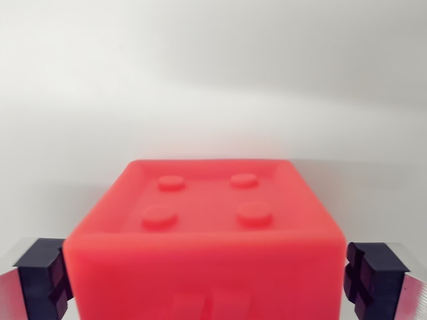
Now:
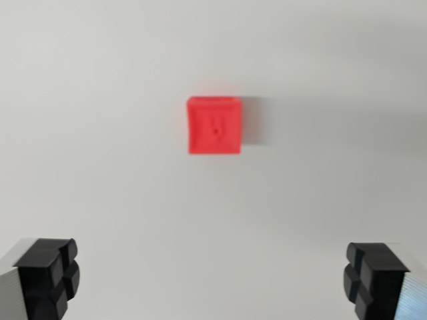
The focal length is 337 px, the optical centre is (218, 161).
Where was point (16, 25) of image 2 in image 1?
out of view
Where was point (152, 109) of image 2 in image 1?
[8, 207]
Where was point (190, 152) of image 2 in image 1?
out of view
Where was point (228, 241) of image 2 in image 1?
out of view
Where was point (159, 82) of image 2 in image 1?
[21, 119]
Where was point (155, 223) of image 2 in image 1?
out of view
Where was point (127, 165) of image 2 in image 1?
out of view
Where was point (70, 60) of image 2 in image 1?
out of view
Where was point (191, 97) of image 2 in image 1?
[135, 173]
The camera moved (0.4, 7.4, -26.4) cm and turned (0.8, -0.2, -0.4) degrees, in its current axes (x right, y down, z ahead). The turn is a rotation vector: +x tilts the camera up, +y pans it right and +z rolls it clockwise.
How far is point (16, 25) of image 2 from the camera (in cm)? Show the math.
Same point in image 1: out of view, so can't triangulate
Depth: about 35.4 cm
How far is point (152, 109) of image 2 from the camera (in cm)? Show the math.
Same point in image 1: (8, 207)
Lens distortion: small
Without the rotation = (8, 207) rotated by (-0.8, 0.2, 0.4) degrees = (9, 210)
Disparity in x = 9 - 152 = -143 px
Pixels from centre = 9 - 218 = -209 px
Depth = (focal length * move right - pixels from centre * move ahead) / disparity = (337 * 0.4 - (-209) * (-26.4)) / (-143) = (134.8 - 5517.6) / (-143) = -5382.8 / (-143) = 37.6 cm
